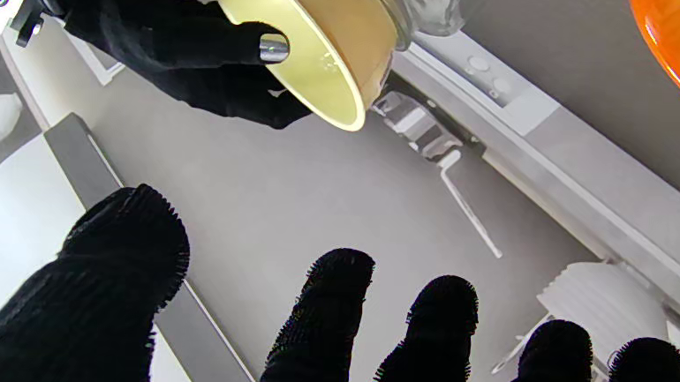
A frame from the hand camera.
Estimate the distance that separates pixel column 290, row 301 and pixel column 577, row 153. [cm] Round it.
34 centimeters
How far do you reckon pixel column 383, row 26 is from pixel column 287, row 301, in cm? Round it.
34 centimeters
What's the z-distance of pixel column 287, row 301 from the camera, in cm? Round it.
50 centimeters
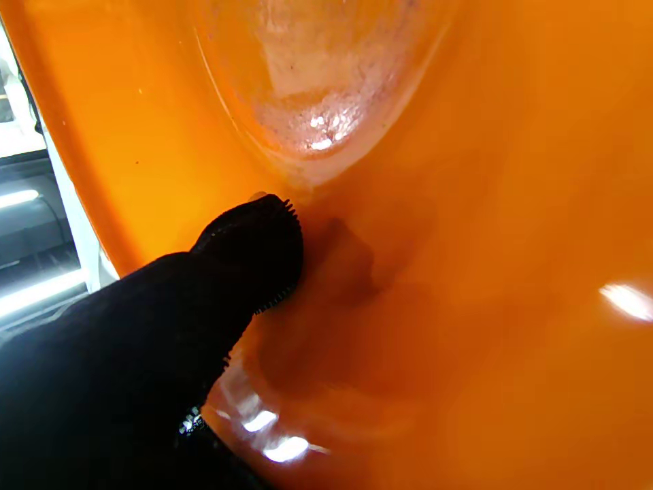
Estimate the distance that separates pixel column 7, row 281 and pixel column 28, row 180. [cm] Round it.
83 centimeters
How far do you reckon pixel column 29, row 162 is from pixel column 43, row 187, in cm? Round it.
22 centimeters
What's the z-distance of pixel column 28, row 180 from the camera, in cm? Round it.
283 centimeters
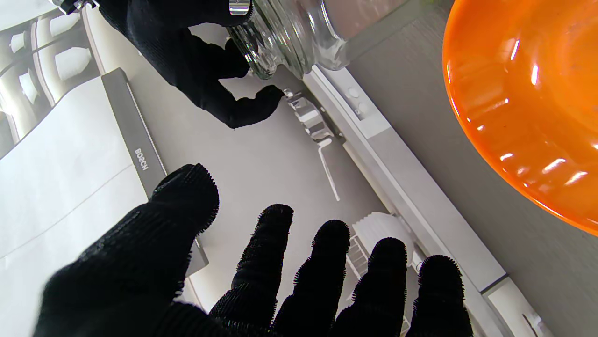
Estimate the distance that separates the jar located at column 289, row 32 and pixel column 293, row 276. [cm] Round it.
37 centimeters
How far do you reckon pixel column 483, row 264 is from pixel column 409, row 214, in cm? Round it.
14 centimeters
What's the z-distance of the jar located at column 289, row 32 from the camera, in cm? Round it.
20 centimeters
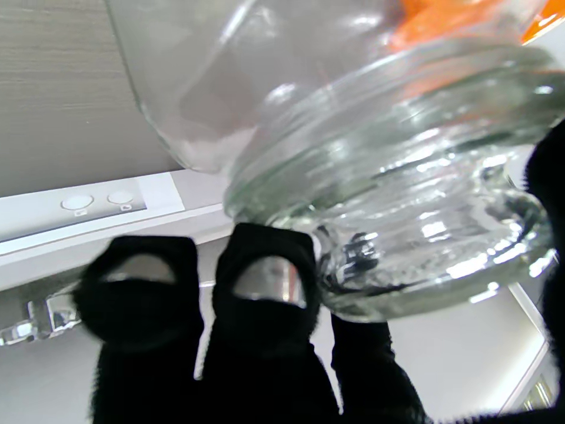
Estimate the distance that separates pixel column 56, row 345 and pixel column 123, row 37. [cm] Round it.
27 centimeters
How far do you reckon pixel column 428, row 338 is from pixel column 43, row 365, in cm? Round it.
47 centimeters
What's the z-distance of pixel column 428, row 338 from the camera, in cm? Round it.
47 centimeters
